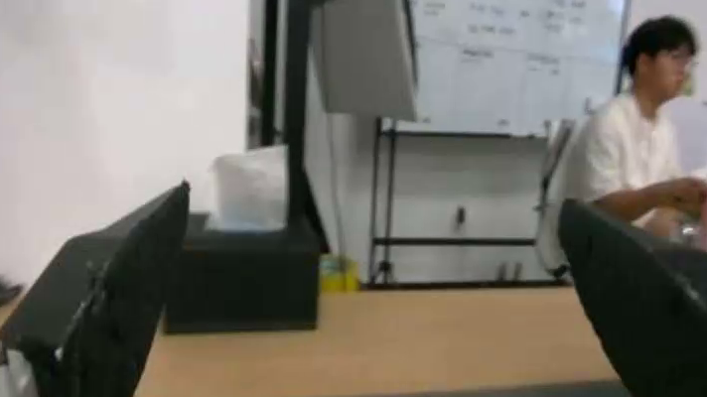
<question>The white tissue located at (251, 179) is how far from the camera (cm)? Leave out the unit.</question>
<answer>62.0</answer>
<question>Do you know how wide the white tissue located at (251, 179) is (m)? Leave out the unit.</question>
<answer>0.092</answer>
